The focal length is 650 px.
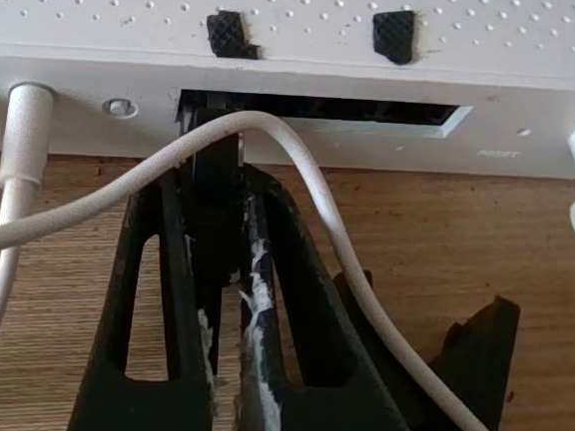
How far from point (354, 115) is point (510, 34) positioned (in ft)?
0.10

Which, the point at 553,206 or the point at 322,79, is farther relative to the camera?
the point at 553,206

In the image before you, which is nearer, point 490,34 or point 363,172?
point 490,34

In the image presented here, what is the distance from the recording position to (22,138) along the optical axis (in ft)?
0.36

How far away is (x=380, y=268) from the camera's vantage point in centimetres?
15.4

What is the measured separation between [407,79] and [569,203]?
71mm

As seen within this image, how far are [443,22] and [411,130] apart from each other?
0.072 ft

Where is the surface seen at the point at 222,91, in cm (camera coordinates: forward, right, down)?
(12.2, -1.3, -2.3)

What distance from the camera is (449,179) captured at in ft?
0.55

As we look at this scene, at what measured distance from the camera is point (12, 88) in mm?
114

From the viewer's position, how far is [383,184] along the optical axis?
0.16 m

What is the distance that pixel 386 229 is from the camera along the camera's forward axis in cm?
15.7

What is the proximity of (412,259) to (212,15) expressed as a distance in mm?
74

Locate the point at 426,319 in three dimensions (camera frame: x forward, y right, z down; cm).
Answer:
(15.2, 3.0, 2.3)

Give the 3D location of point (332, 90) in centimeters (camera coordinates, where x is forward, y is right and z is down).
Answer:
(12.2, 0.8, -2.3)

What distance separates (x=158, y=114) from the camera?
0.13 meters

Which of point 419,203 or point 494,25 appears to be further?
point 419,203

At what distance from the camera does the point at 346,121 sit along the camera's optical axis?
0.443ft

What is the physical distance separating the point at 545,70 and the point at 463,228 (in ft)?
0.15

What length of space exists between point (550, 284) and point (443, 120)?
51mm

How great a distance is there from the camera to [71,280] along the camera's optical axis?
0.435ft
